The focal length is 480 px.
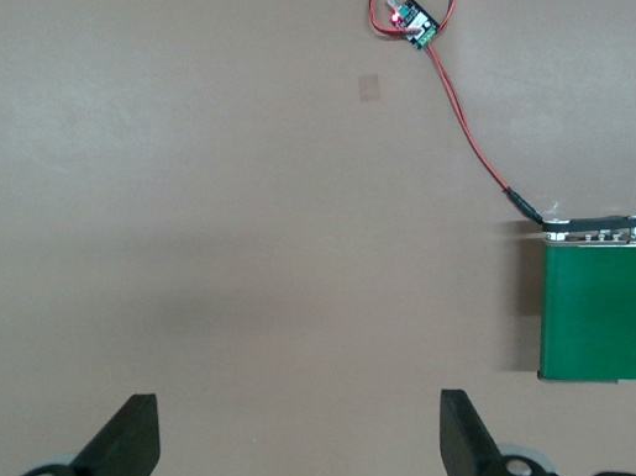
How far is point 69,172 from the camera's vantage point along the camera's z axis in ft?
1.96

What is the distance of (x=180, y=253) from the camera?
0.60m

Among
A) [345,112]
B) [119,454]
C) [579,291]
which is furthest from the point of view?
[345,112]

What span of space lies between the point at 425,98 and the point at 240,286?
12.57 inches

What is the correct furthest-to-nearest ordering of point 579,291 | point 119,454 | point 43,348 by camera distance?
point 43,348 → point 579,291 → point 119,454

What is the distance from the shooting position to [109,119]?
0.58 m

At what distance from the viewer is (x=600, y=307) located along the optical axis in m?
0.50

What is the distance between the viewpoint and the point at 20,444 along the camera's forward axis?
67.0cm

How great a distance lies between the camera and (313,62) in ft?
1.80

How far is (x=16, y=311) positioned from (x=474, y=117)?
0.63m

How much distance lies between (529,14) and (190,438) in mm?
668

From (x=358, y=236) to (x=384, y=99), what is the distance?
0.539ft

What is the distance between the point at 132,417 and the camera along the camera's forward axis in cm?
13.5

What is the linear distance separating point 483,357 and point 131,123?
20.39 inches

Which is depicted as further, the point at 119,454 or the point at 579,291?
the point at 579,291

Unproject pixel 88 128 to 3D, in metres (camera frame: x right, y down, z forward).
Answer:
(-0.281, -0.134, 0.587)

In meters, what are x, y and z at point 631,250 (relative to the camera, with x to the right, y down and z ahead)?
(0.326, 0.014, 0.484)

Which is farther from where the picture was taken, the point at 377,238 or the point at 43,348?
the point at 43,348

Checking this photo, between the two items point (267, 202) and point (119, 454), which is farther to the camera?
point (267, 202)

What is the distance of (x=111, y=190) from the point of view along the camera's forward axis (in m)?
0.60

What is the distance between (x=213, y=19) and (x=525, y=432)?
2.080 ft

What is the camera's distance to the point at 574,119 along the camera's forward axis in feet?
1.75

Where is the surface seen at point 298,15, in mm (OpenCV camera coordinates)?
(-23, -256, 541)
